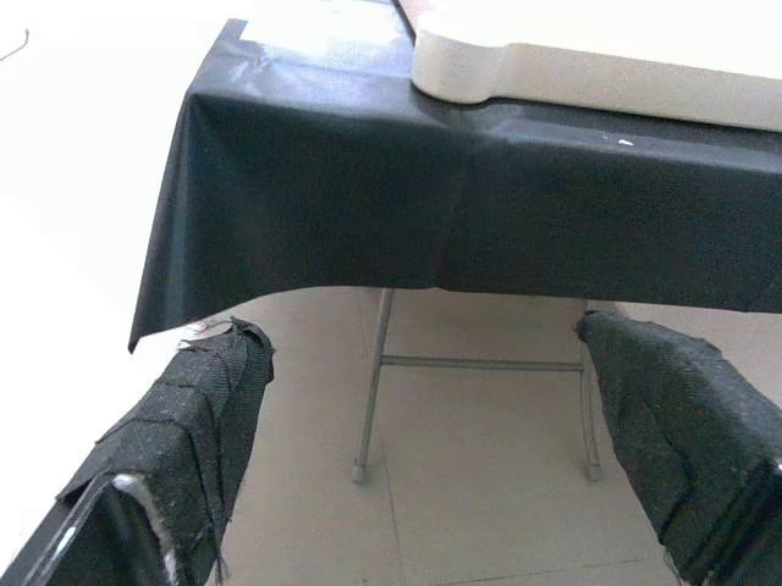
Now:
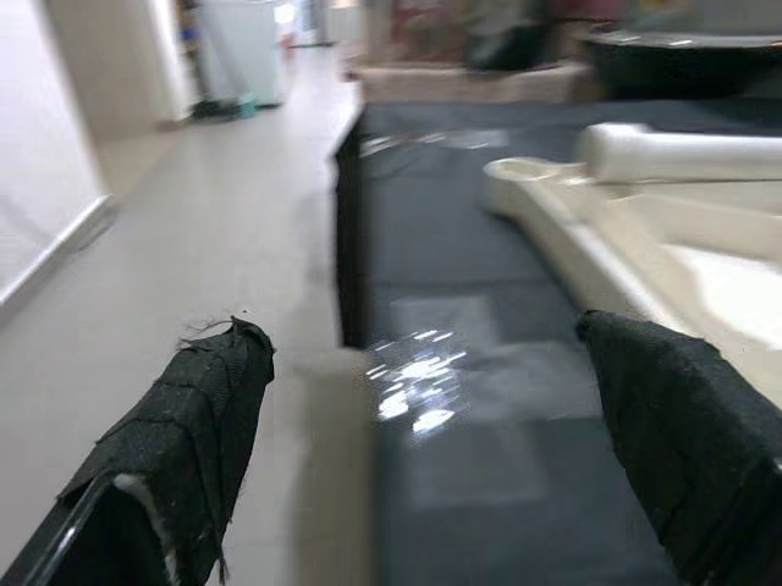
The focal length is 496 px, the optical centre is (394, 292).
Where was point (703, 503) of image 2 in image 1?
on the gripper
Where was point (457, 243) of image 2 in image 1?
out of view
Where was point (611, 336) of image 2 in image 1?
on the gripper
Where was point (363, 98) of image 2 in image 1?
out of view
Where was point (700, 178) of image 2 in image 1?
out of view
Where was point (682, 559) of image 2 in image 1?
on the gripper
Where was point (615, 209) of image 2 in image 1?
out of view
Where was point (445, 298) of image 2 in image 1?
out of view
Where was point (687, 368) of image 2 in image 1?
on the gripper
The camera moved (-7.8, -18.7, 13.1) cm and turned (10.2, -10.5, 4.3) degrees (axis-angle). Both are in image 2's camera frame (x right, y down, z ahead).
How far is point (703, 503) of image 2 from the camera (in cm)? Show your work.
In image 1: it moves with the camera, so can't triangulate
Estimated depth ≈ 6.8 cm
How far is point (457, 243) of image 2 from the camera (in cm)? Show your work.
In image 1: out of view, so can't triangulate
Estimated depth ≈ 40.6 cm
